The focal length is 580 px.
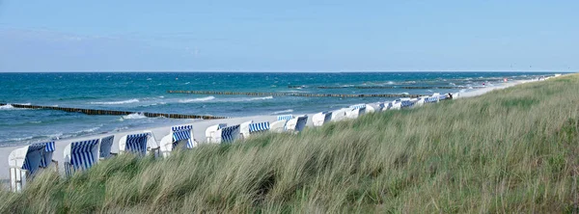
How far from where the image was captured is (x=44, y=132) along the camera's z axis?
2375 cm

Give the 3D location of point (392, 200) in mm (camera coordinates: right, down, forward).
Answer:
(886, 803, 5000)

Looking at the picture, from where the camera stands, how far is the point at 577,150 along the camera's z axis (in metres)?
6.18

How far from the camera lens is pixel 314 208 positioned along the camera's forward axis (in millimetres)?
4484

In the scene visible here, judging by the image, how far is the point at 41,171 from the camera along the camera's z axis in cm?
778

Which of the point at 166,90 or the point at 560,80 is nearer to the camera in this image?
the point at 560,80

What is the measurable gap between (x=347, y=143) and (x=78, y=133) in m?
18.1

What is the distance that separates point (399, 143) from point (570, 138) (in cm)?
208

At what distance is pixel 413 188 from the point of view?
5.26 metres

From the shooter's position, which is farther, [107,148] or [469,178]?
[107,148]

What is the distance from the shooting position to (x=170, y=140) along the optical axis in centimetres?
1049

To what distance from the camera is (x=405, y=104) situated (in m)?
23.3

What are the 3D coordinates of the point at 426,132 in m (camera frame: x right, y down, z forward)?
(2.04, 0.38, 8.66)

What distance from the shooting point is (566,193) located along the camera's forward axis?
4.63 m

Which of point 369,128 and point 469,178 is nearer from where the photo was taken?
point 469,178

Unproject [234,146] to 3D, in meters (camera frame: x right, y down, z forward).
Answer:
(-0.82, 0.57, 8.52)

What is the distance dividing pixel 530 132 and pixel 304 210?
4.74m

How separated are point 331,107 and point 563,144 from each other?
1261 inches

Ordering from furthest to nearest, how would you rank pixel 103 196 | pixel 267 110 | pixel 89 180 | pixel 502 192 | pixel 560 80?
pixel 560 80 → pixel 267 110 → pixel 89 180 → pixel 103 196 → pixel 502 192

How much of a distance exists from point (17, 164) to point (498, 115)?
8614 millimetres

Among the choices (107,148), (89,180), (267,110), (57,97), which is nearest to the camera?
(89,180)

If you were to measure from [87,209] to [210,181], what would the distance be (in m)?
1.17

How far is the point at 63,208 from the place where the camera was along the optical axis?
4.93 meters
